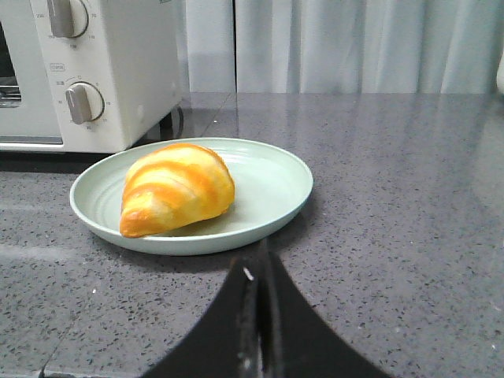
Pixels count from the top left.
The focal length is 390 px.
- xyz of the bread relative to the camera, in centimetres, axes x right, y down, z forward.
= (-4.8, 0.7, 25.8)
